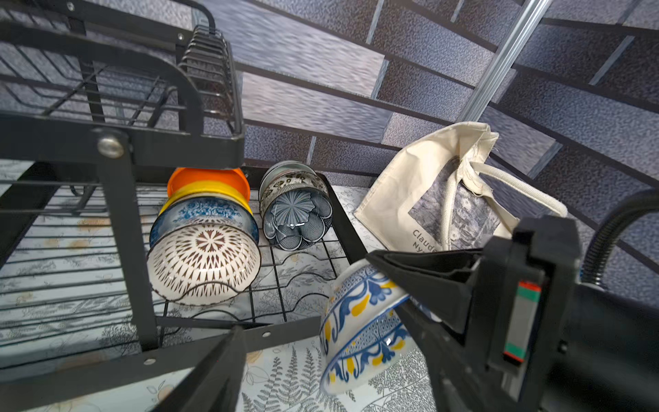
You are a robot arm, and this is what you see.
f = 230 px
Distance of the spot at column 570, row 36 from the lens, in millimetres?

approx. 450 millimetres

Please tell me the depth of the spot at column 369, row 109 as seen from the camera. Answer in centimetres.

approx. 54.6 centimetres

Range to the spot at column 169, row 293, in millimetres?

approx. 258 millimetres

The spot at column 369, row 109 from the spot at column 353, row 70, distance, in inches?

approx. 3.7 inches

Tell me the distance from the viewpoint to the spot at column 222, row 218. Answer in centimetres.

approx. 24.9 centimetres

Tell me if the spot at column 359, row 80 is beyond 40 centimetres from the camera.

yep

